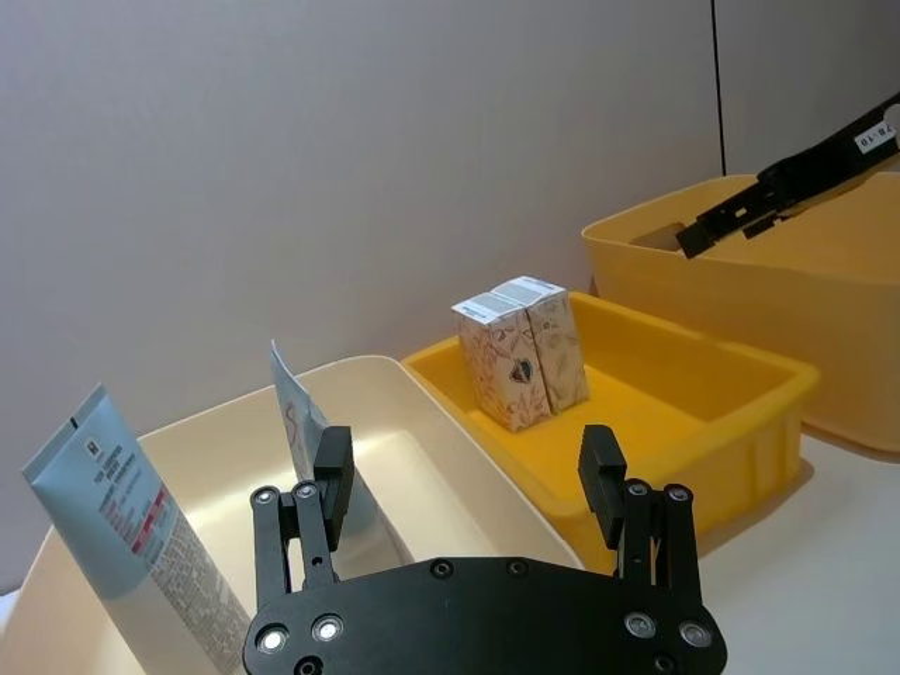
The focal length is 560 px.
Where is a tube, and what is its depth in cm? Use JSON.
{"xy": [183, 622], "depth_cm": 23.3}
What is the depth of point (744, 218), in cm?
31.2
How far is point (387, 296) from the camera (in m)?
0.474
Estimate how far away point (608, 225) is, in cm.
52.5
